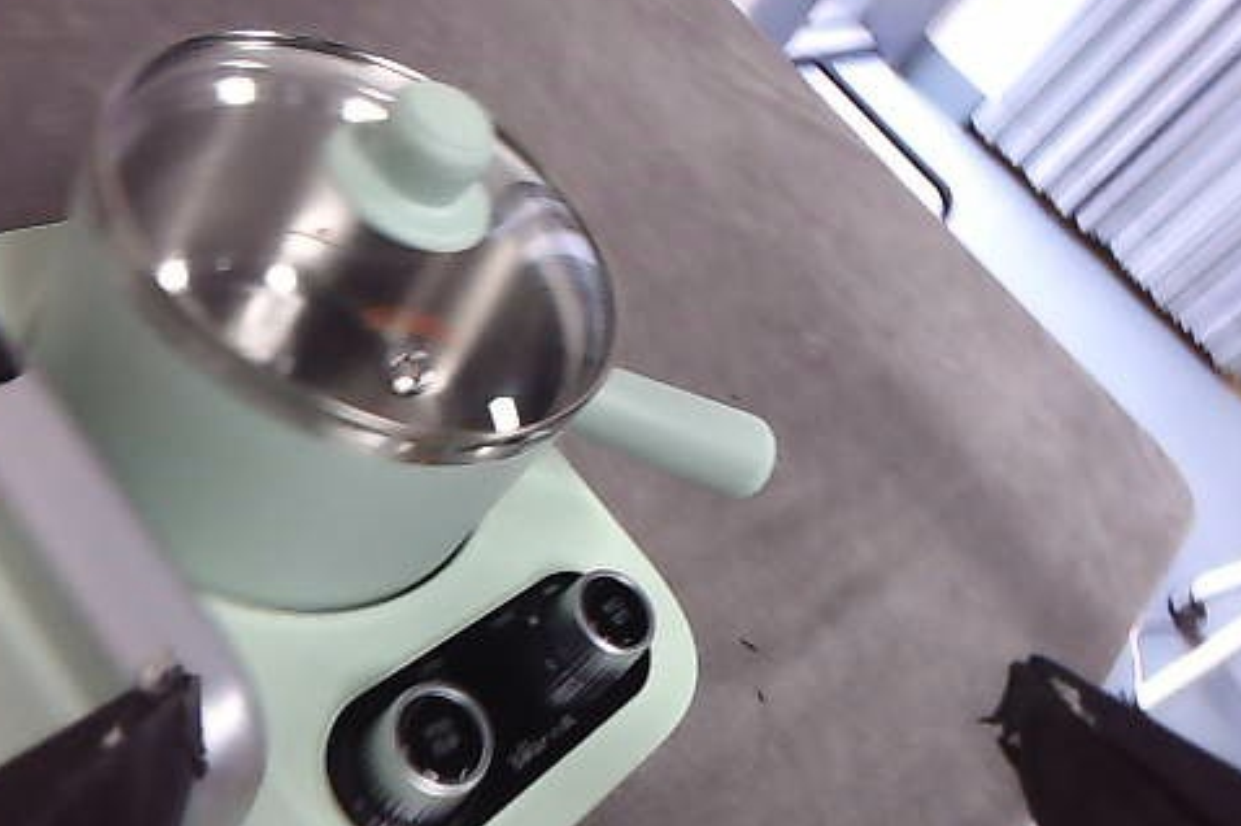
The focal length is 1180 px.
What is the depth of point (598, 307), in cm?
37.6
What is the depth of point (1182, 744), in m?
0.10
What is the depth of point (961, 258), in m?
0.91
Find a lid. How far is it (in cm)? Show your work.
Location: (331, 227)
Edges: (97, 147), (609, 341)
Apparent size = sqrt((609 - 97)^2 + (341 - 147)^2) = 548 px
Physical size: about 15.3 cm
Depth = focal length * physical size / apparent size = 1180 * 15.3 / 548 = 32.9 cm
